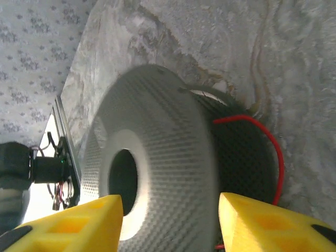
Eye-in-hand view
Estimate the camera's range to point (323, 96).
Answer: 13.5 cm
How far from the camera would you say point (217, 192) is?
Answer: 10.6 cm
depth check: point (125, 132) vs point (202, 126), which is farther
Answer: point (125, 132)
